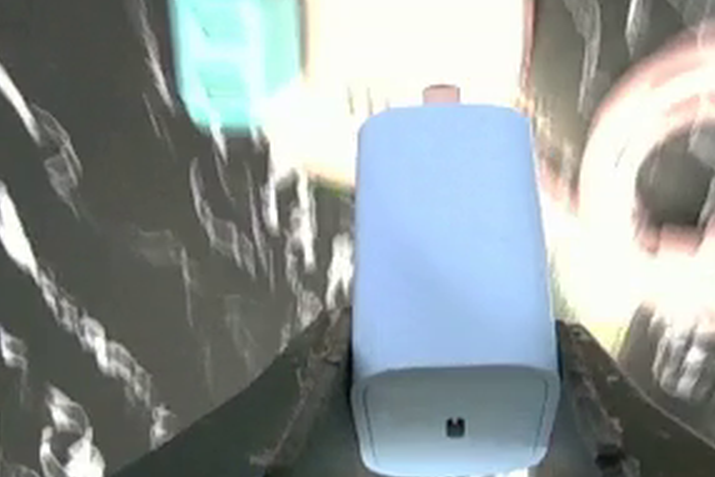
If a loop walks image rows from top to bottom, which of the teal plug near column 226, row 51 or the light blue plug near column 458, row 285 does it hit first?
A) the teal plug
B) the light blue plug
A)
If the light blue plug near column 458, row 285 tows the teal plug near column 226, row 51 behind it, which way is the pair heading in the image, right or left?
A) right
B) left
A)
Would you need to add to the teal plug near column 226, row 51's x-coordinate to reach the centre's x?
A) yes
B) no
A)
If both were the same real size, which would look bigger in the photo: the light blue plug near column 458, row 285 or the teal plug near column 226, row 51?
A) the teal plug
B) the light blue plug
B)
